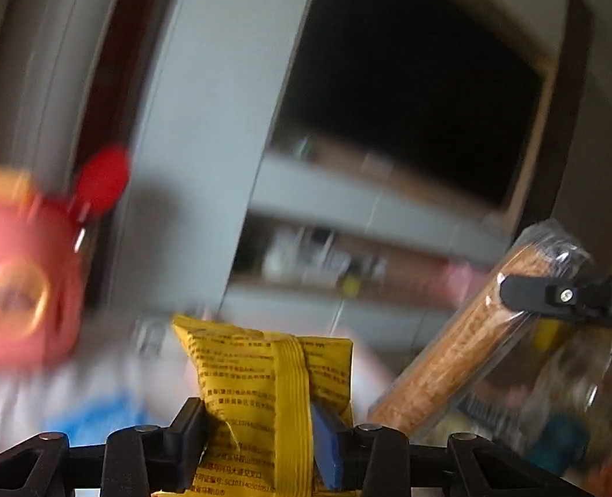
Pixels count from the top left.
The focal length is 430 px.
### Of the two, the spot at pixel [439, 241] and the spot at pixel [604, 426], which one is farther back?
The spot at pixel [439, 241].

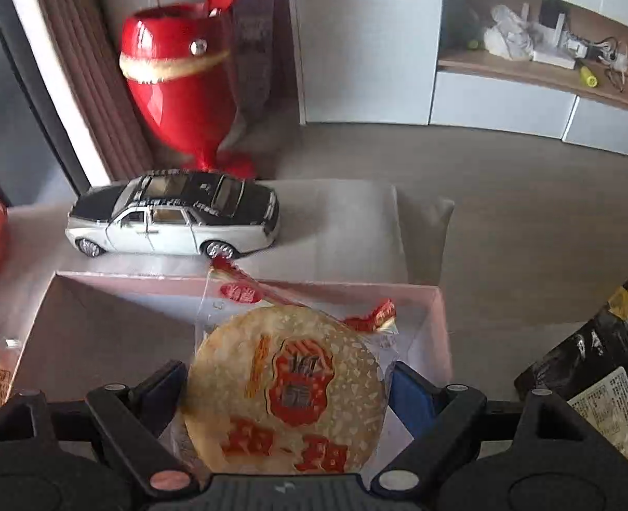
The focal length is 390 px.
### Of the two, the spot at pixel [57, 77] and the spot at pixel [334, 79], which one is farther back?
The spot at pixel [334, 79].

